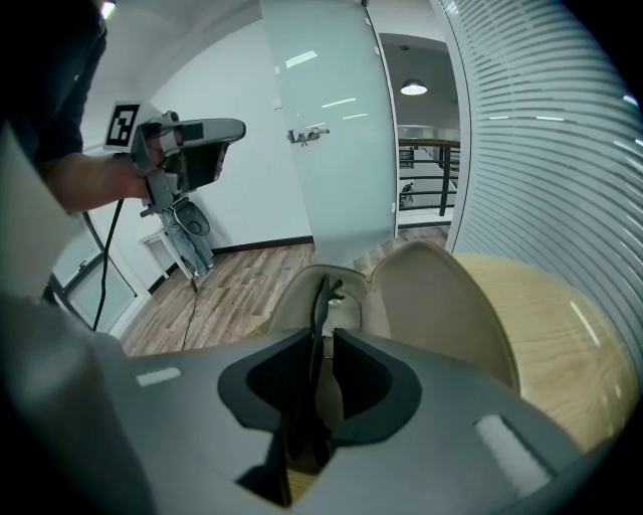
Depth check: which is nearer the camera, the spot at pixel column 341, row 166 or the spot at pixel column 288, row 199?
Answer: spot at pixel column 341, row 166
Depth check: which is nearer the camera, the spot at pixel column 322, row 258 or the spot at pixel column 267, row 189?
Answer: spot at pixel column 322, row 258
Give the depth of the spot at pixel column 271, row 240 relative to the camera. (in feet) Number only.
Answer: 6.0
